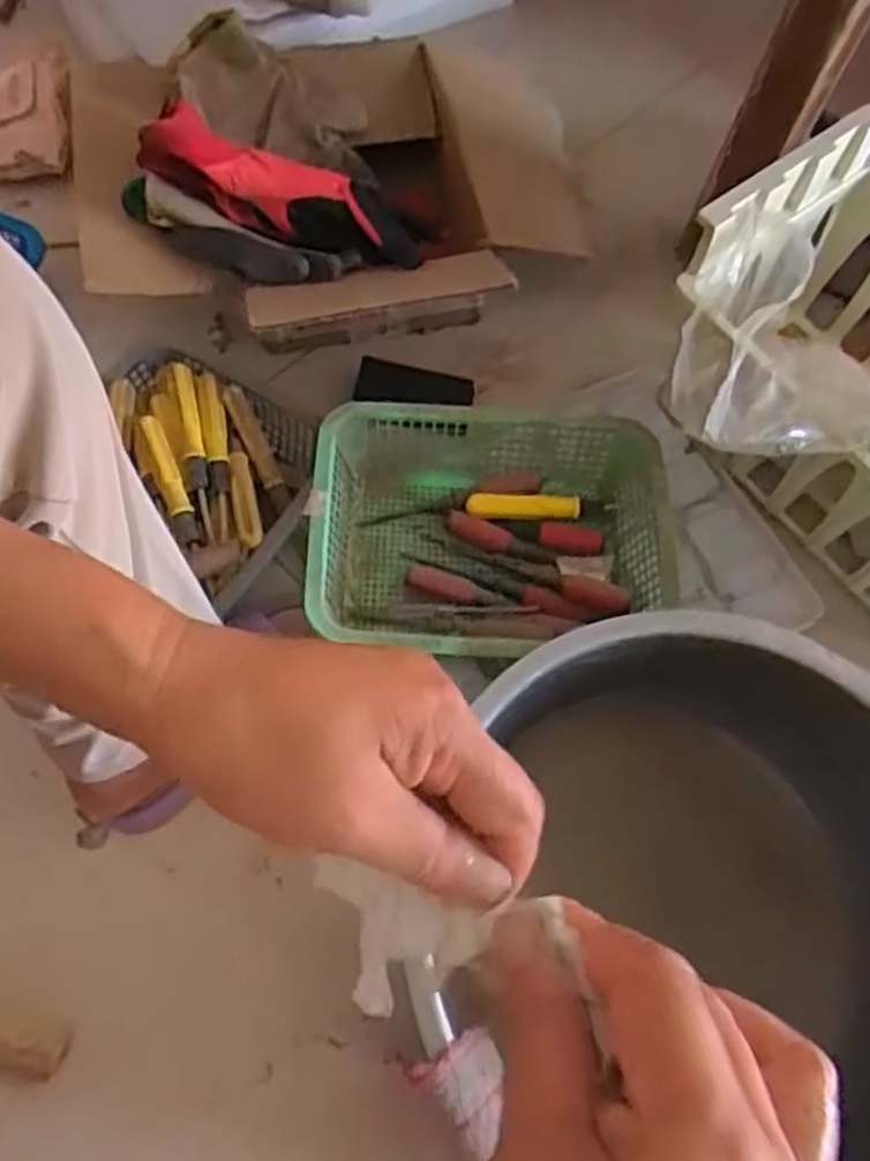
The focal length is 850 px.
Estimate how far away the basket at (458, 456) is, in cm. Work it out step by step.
Endpoints: (308, 530), (673, 530)
Actual size: about 30.9 cm
Apparent size = 673 - 308 = 365 px
Distance from the camera = focal length * actual size / apparent size = 850 * 30.9 / 365 = 72.0 cm
